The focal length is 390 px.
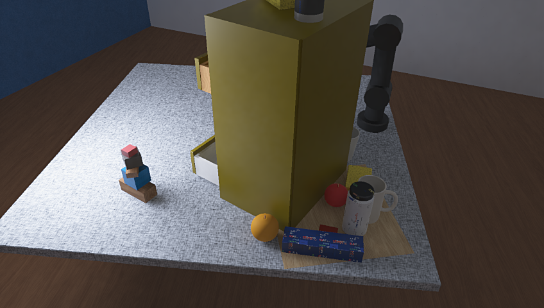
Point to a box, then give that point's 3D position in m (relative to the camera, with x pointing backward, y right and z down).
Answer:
(323, 244), at (-0.931, 0.120, 0.214)

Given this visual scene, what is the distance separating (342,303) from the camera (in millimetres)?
1613

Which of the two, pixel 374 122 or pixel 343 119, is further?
pixel 374 122

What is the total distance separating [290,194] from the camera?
0.929 meters

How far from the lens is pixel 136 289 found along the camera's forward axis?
1654mm

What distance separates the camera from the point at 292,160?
0.867 metres

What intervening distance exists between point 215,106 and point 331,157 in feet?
1.142

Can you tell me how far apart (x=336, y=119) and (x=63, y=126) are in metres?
2.256

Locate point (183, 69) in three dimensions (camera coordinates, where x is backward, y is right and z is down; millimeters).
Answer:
(-1772, -399, -378)

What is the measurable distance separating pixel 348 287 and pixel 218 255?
0.914m

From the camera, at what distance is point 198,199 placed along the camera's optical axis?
110.1 cm

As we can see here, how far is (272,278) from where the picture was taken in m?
1.704

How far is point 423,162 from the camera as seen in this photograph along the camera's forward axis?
238.0 centimetres

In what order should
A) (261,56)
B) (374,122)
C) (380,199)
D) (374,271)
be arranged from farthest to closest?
1. (374,122)
2. (380,199)
3. (374,271)
4. (261,56)

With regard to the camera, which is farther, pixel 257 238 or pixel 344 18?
pixel 257 238

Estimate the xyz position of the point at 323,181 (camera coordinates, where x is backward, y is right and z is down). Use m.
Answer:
(-1.078, 0.139, 0.076)

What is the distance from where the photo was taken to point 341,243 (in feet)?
3.067

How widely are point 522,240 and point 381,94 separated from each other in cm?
120.0

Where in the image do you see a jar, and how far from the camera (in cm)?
(358,208), 93.5 cm

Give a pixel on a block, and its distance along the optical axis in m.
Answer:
(133, 160), 1.030 m
